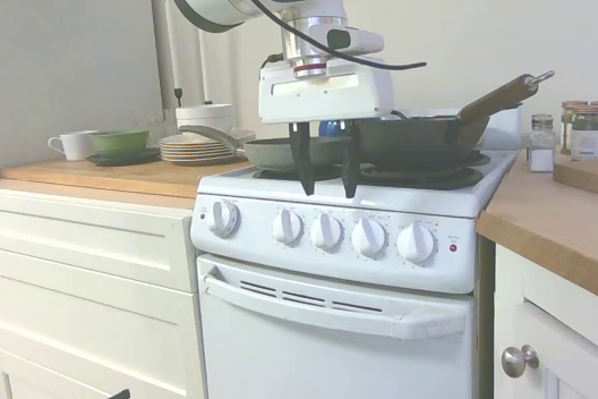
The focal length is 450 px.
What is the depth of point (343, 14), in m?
0.563
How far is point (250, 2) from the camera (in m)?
0.491
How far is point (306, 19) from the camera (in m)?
0.540
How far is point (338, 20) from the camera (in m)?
0.551
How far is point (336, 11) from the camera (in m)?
0.551
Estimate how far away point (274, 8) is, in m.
0.501
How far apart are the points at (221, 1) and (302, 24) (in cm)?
9.7
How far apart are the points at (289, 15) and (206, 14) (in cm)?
9.8
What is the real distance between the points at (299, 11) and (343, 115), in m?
0.134
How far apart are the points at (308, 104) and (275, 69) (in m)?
0.074
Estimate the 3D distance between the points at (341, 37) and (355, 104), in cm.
7.9
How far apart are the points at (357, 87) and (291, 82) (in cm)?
10.6
